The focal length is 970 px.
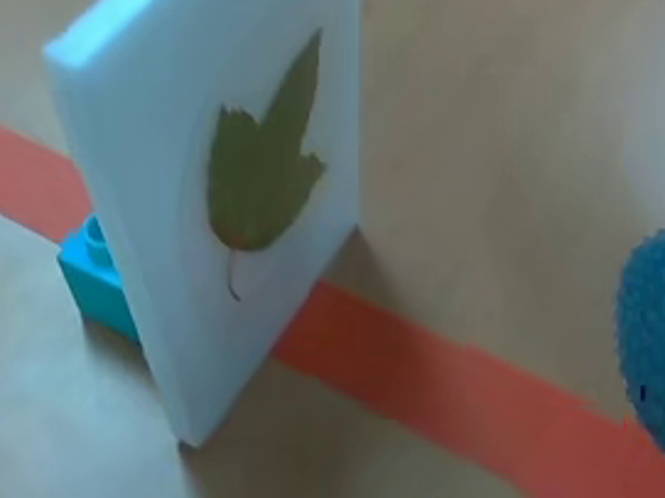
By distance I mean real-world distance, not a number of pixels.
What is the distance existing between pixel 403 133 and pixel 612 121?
1.67 inches

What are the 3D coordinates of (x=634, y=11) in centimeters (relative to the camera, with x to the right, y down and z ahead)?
(6.6, -5.3, 22.8)

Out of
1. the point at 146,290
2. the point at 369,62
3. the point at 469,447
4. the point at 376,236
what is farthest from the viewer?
the point at 369,62

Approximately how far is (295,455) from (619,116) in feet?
0.33

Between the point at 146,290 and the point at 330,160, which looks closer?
the point at 146,290

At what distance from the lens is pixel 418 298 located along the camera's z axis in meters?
0.19

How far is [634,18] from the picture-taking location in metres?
0.23

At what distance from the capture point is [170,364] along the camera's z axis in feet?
0.48

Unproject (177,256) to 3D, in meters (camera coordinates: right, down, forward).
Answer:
(-0.021, 0.001, 0.133)

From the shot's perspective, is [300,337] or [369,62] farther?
[369,62]

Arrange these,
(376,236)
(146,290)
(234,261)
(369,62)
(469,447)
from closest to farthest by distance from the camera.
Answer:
(146,290), (234,261), (469,447), (376,236), (369,62)

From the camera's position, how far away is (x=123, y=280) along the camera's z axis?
0.419 feet

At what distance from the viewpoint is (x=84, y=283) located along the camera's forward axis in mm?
170

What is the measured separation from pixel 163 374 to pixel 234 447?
0.03 meters

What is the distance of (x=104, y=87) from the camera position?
101 mm

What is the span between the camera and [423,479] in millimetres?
169

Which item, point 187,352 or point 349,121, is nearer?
point 187,352

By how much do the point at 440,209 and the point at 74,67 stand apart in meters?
0.11

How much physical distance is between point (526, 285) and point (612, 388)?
24 millimetres

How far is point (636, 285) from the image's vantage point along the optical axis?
11.1 centimetres

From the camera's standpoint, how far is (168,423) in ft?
0.56

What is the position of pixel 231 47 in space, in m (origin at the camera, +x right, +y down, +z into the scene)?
(-0.013, -0.026, 0.121)

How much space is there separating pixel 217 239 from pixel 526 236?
7.6 centimetres
